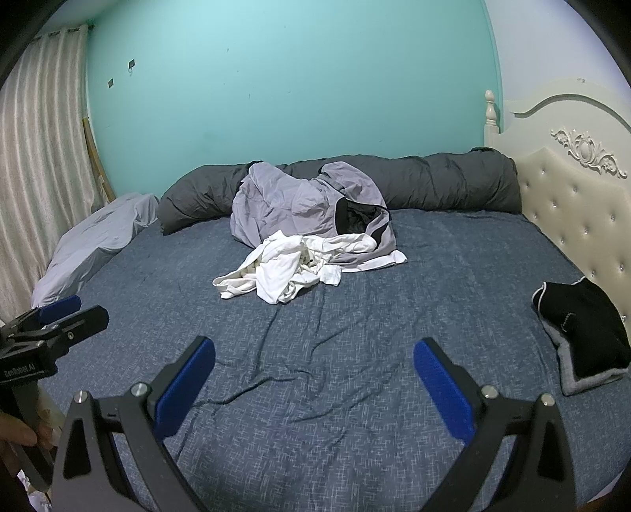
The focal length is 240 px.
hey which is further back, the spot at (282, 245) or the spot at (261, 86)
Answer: spot at (261, 86)
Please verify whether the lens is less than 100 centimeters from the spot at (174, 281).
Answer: Yes.
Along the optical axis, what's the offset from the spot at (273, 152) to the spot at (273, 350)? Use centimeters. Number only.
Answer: -70.5
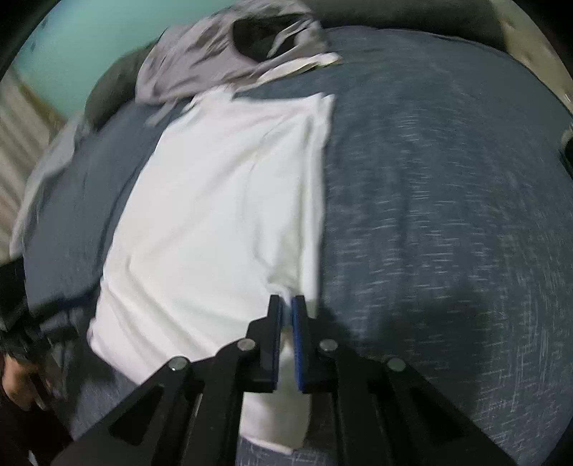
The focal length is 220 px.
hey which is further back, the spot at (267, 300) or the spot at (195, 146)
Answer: spot at (195, 146)
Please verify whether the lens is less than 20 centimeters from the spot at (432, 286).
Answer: Yes.
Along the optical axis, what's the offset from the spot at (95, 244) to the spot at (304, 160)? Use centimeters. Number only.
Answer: -8.3
